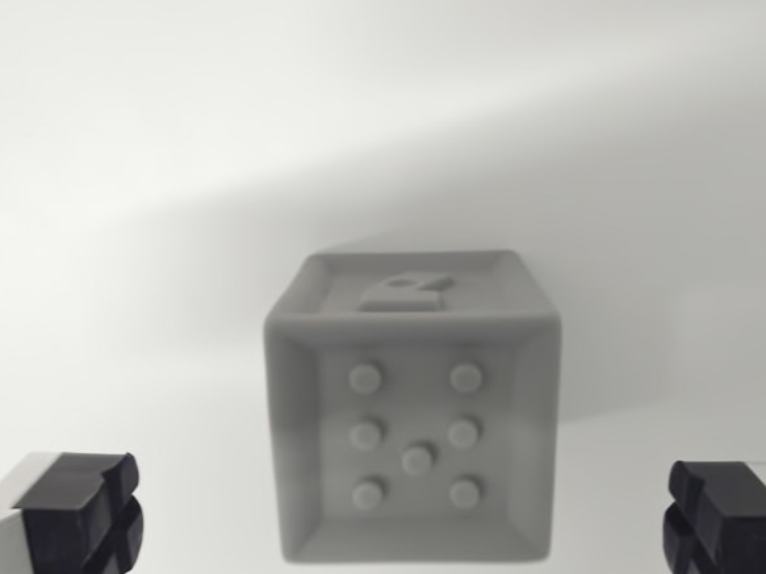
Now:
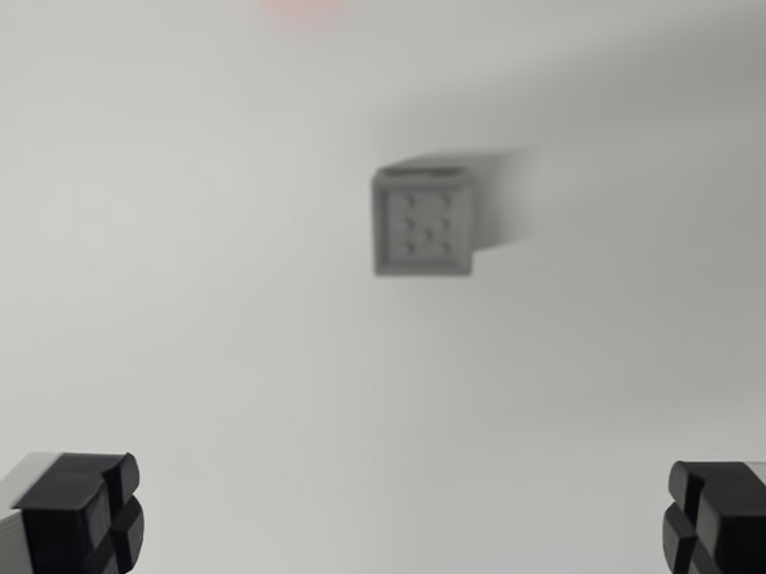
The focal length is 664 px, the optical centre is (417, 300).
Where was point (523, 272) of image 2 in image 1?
[636, 472]
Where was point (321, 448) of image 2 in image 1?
out of view
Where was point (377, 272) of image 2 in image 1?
[290, 557]
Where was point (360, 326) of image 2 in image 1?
out of view
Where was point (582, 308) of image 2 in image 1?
hidden
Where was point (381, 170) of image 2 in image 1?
[317, 256]
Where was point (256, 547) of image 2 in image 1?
out of view
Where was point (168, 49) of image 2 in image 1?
out of view
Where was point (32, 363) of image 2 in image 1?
out of view
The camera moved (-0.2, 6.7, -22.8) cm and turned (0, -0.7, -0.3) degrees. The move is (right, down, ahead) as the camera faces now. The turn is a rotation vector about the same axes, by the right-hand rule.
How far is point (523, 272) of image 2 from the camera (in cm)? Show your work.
Match in image 1: (636, 472)
Lens distortion: small
Without the rotation = (636, 472) rotated by (0, 0.7, 0.3) degrees = (644, 474)
Disparity in y = 474 − 272 = 202 px
Pixels from centre = 474 − 300 = 174 px
Depth = (focal length × move down − pixels from centre × move ahead) ÷ disparity = (664 × 6.7 − 174 × (-22.8)) ÷ 202 = (4448.8 − (-3967.2)) ÷ 202 = 8416 ÷ 202 = 41.7 cm
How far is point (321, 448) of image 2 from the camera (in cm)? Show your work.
Match in image 1: out of view, so can't triangulate
Depth by eye ≈ 45.5 cm
